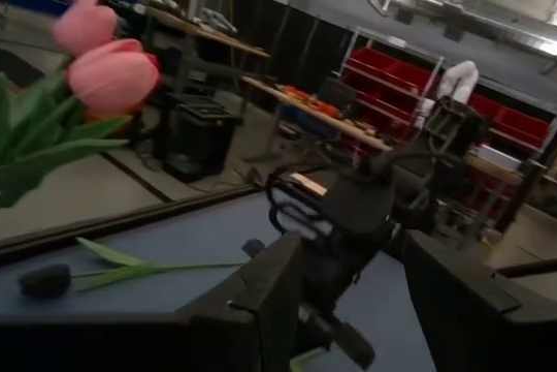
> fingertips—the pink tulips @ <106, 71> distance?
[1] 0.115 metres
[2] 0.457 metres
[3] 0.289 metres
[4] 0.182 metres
4
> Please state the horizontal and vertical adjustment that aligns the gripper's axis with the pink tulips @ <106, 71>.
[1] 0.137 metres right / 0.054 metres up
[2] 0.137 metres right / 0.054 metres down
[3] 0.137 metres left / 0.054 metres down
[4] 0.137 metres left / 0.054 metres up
4
